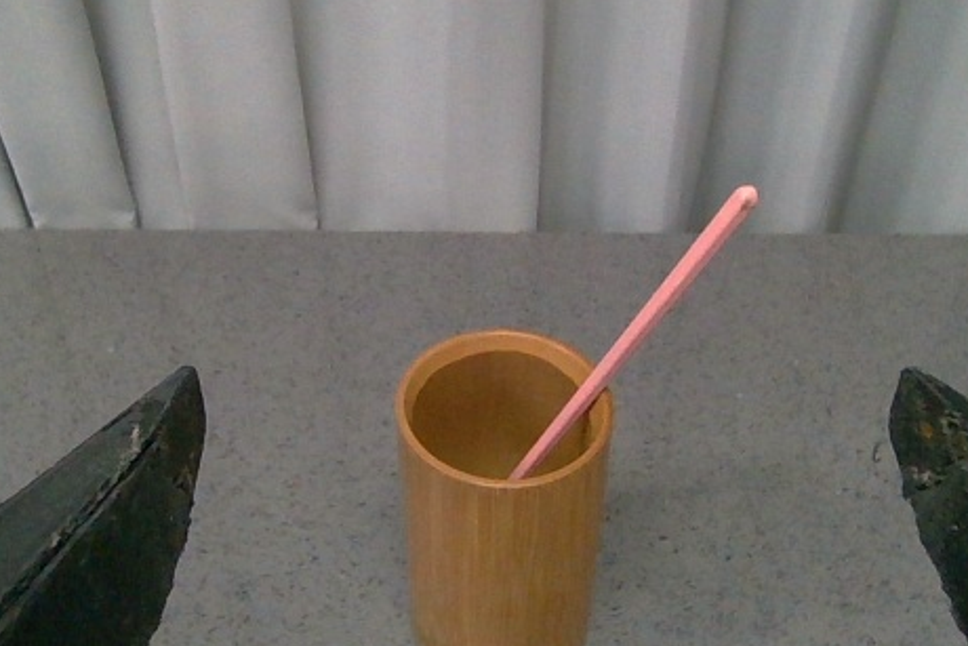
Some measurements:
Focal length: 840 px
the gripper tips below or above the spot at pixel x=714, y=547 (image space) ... above
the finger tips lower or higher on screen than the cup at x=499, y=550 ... higher
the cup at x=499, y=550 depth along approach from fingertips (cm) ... 11.6
